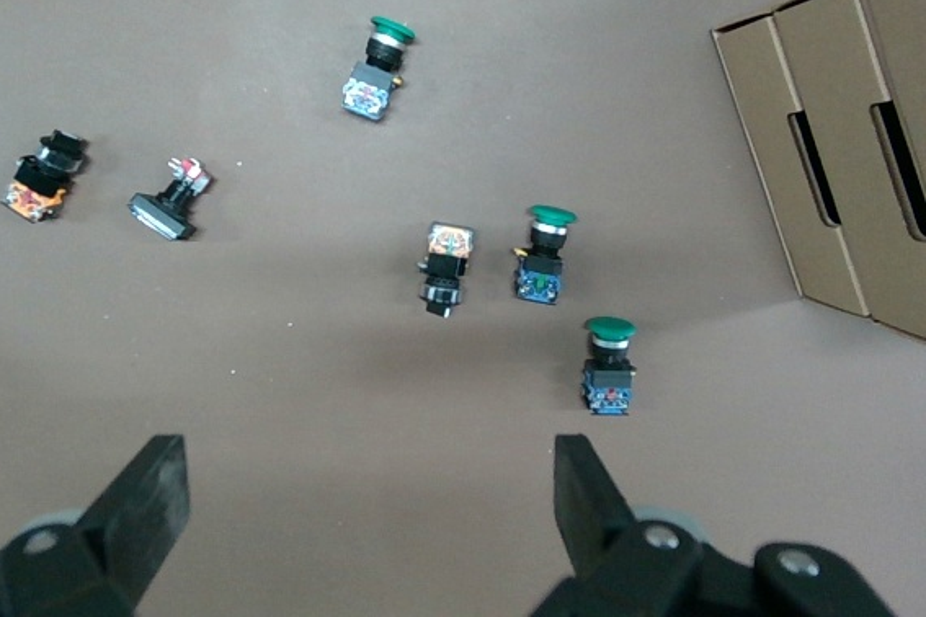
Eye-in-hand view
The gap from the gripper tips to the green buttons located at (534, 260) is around 37.6 cm.
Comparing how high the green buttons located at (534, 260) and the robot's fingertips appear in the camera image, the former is higher.
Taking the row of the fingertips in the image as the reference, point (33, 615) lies below it.
